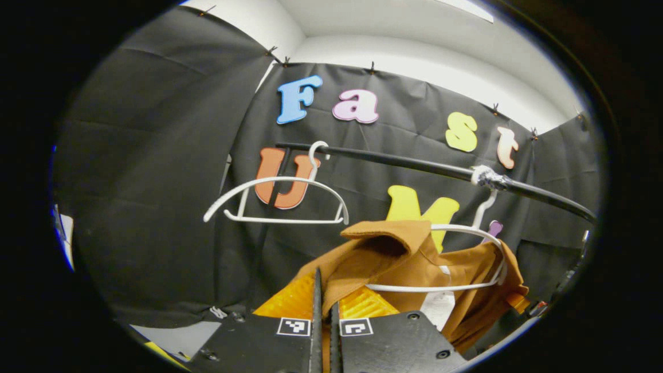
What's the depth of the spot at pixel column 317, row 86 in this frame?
0.868 meters
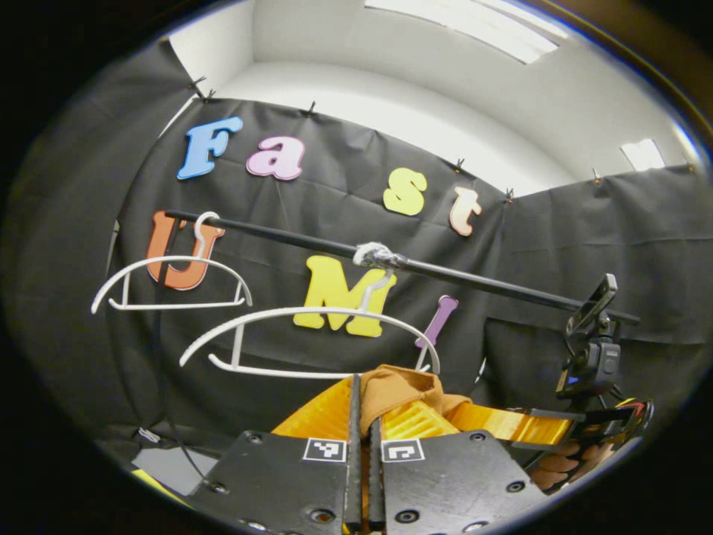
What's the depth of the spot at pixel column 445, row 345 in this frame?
0.909 meters
